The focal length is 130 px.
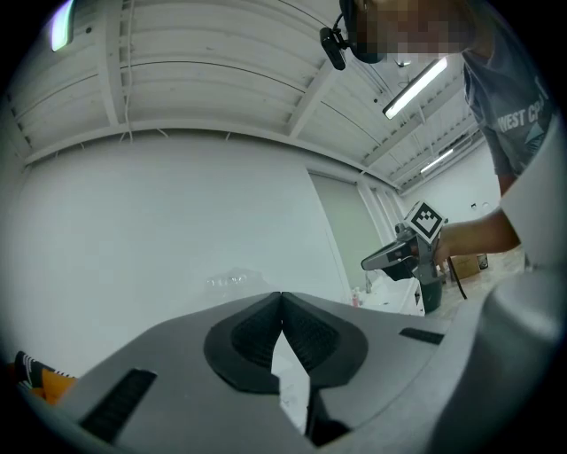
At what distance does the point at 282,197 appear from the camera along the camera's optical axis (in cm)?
115.7

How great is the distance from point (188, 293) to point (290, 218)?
0.872 meters

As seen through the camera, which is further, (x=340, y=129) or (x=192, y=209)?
(x=340, y=129)

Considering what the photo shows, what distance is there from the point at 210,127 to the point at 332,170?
1.752m

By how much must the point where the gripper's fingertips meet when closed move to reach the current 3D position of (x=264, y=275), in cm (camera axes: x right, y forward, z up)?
(-12.3, 70.6, -25.9)

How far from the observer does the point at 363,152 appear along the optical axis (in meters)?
2.023

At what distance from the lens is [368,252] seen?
1.689 meters

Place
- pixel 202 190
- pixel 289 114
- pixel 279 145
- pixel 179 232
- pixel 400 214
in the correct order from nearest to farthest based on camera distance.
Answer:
pixel 179 232 < pixel 202 190 < pixel 289 114 < pixel 279 145 < pixel 400 214

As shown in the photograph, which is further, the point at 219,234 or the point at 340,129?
the point at 340,129

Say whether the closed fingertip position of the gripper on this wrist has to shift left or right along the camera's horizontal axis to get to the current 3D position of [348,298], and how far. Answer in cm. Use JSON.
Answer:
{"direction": "right", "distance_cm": 54.9}

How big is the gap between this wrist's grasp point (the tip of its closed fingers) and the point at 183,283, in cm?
76.6

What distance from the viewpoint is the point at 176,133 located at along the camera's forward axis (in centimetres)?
91.7

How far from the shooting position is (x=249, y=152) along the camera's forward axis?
121.5 centimetres

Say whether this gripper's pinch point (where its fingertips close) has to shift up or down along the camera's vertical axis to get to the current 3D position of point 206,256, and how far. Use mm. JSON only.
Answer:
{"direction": "down", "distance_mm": 123}

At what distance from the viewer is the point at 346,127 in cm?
149.3

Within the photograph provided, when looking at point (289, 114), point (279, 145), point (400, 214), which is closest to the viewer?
point (289, 114)

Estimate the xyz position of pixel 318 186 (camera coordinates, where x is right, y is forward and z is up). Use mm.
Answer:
(490, 1751, 544)

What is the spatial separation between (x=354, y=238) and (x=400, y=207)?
9.857ft

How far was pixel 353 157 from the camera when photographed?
6.973 ft

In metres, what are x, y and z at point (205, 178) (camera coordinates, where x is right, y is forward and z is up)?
(-0.583, 0.893, 0.359)

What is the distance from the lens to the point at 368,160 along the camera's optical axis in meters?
2.154

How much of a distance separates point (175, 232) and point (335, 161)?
2364 millimetres

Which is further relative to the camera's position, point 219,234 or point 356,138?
point 356,138

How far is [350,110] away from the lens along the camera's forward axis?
1248 millimetres

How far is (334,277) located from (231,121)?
1.694 m

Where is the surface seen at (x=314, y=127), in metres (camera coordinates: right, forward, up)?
(0.396, 1.436, 1.251)

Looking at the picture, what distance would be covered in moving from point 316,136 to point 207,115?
52.43 inches
